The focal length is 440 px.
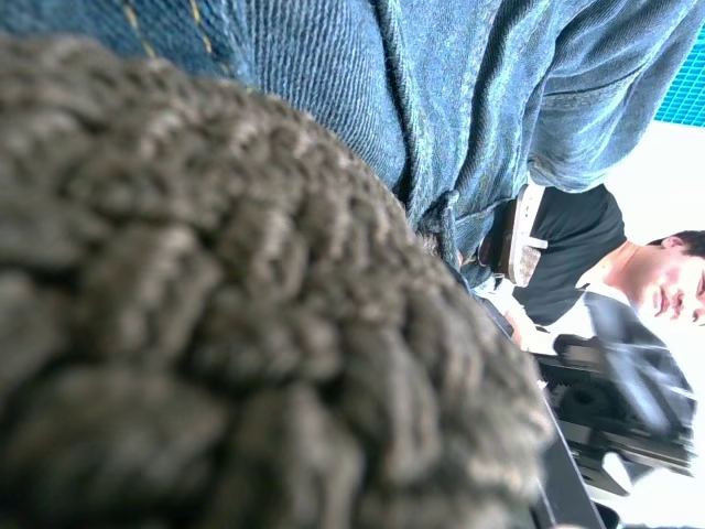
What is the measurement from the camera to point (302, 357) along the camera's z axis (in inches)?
2.32

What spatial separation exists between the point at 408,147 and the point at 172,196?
84 millimetres

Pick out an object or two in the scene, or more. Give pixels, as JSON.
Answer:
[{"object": "person", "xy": [617, 277]}]

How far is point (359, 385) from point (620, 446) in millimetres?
167

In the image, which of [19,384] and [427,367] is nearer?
[19,384]

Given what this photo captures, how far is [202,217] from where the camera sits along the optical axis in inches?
2.43

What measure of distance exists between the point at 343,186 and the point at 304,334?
0.03 m

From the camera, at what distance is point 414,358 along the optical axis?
66 mm

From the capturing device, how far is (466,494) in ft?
0.19

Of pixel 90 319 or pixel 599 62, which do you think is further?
pixel 599 62

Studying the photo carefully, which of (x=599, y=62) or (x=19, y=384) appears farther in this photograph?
(x=599, y=62)

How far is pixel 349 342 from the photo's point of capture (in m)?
0.06

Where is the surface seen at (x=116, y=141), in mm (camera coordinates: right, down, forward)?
(-33, -17, 61)

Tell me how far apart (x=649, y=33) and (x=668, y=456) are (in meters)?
0.21

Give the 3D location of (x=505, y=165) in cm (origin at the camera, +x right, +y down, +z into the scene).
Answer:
(7.2, -4.6, 20.2)

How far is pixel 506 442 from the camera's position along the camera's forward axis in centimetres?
6.5

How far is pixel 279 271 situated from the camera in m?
0.06

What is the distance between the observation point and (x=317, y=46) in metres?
0.09
